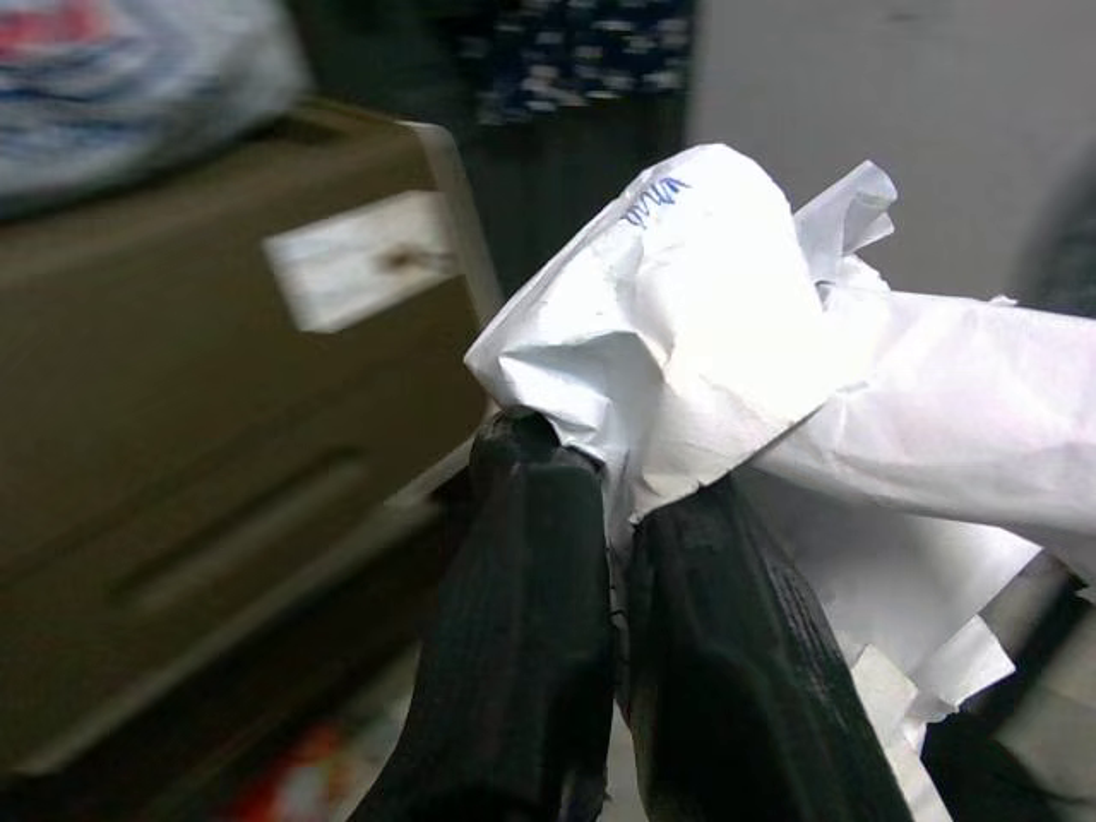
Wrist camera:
In the real world, how wide is the paper located at (345, 266)?
52 mm.
What depth does the camera see the paper located at (345, 266) at?
358 mm.
Where along the depth axis is the white plastic bag located at (120, 89), counting from the camera?
342 mm.
